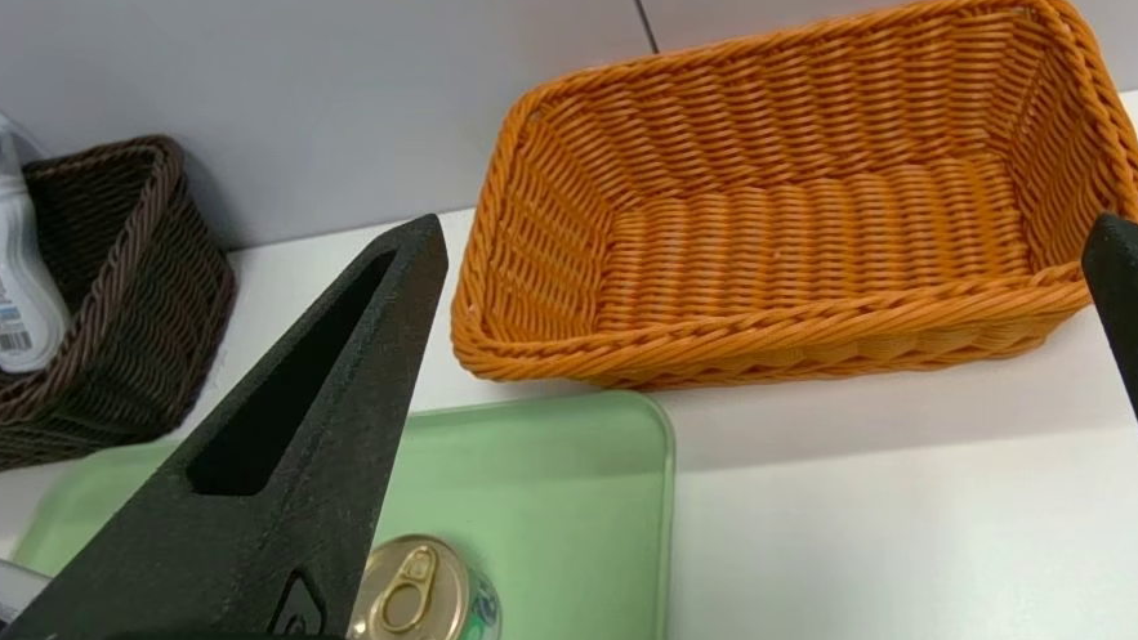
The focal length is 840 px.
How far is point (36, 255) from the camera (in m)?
0.533
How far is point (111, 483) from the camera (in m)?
0.488
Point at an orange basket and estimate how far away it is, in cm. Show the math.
Position in the image: (794, 202)
Endpoints: (768, 35), (826, 377)
Size in the image = √((826 − 768)² + (377 − 35)²) = 347 px
True size ≈ 18.2 cm
Depth = focal length × true size ÷ size in the image = 840 × 18.2 ÷ 347 = 44.1 cm
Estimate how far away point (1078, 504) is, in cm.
34.1
